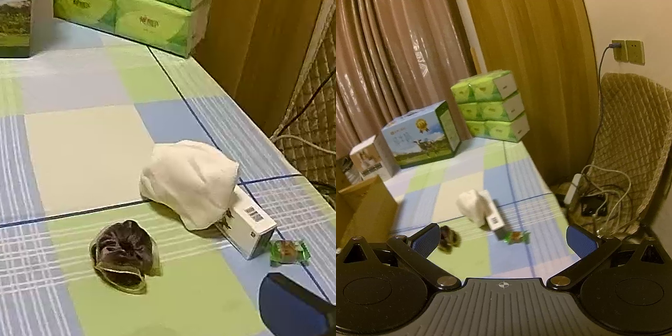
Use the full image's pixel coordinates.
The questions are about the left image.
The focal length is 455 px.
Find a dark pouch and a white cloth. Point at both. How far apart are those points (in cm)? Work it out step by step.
Dark pouch: at (125, 259), depth ≈ 35.7 cm
White cloth: at (195, 181), depth ≈ 39.8 cm
Difference in the image plane ≈ 8.7 cm
Depth difference = 39.8 − 35.7 = 4.1 cm
Straight-line distance = √(difference in the image plane² + depth difference²) = √(8.7² + 4.1²) = 9.6 cm
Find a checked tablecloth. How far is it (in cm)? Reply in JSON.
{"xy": [64, 157], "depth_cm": 49.7}
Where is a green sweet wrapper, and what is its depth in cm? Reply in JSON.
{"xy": [289, 251], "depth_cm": 40.2}
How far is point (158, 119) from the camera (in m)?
0.572
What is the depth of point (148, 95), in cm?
61.4
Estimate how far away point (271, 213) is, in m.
0.458
